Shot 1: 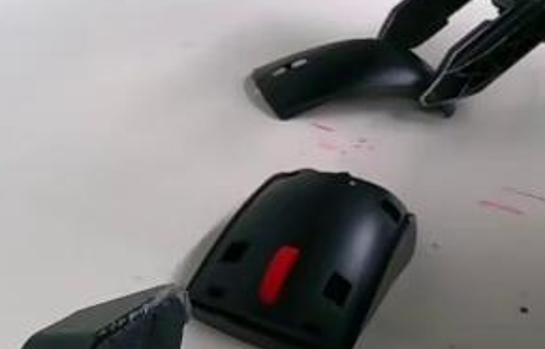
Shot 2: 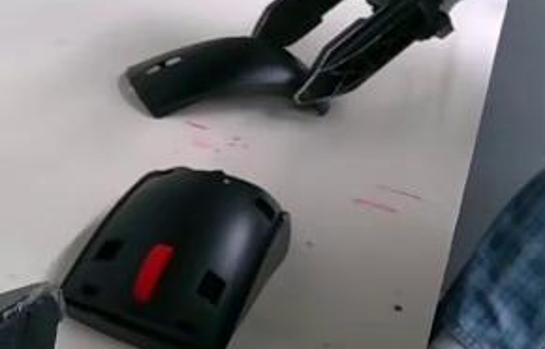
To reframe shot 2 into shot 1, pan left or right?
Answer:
left
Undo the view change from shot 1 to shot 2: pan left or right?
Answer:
left
